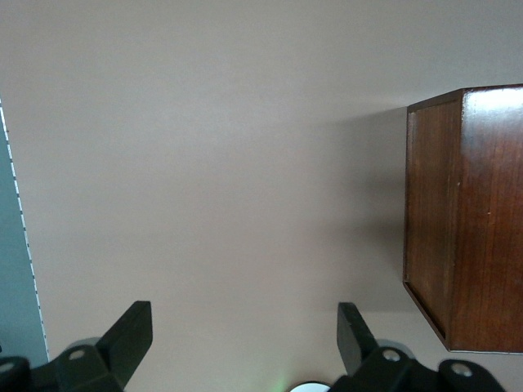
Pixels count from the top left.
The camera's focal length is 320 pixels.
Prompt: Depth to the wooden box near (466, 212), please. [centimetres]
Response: around 39.0 cm

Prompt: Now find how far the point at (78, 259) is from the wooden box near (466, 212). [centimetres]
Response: around 75.9 cm

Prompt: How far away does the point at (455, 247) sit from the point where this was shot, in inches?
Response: around 15.8 in

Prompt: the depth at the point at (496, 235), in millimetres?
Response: around 390 mm

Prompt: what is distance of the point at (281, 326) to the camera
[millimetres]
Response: around 683 mm

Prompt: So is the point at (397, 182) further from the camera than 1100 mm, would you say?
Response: no

